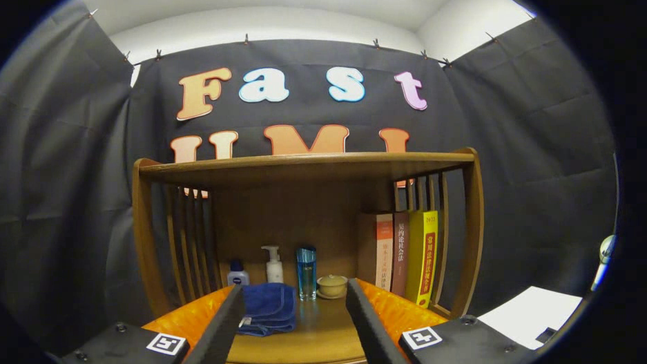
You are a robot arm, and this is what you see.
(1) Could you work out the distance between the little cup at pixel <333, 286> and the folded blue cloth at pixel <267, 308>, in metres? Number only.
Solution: 0.209
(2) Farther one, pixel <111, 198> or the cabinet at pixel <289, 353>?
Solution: pixel <111, 198>
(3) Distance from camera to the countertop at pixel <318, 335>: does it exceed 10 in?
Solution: yes
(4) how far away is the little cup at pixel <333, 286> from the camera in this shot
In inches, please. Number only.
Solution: 21.8
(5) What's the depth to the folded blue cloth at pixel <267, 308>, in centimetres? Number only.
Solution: 40.3
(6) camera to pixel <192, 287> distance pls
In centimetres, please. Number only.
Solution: 38.3
